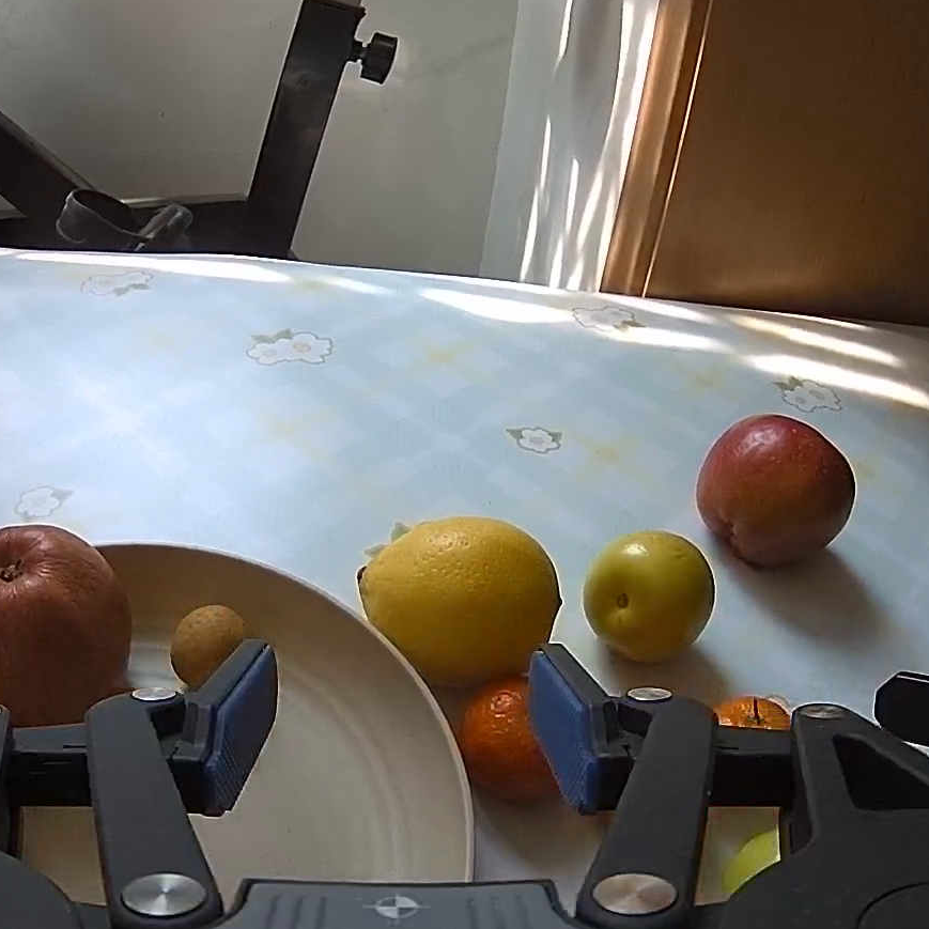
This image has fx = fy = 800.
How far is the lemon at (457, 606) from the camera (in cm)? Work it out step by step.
Physical size ≈ 5.5 cm
Edges: (405, 657), (531, 536)
Size in the image = √((531 - 405)² + (657 - 536)²) = 175 px
Depth = focal length × physical size / size in the image = 800 × 5.5 / 175 = 25.1 cm
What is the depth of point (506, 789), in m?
0.225
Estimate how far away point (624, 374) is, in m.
0.441
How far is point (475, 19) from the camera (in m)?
0.969
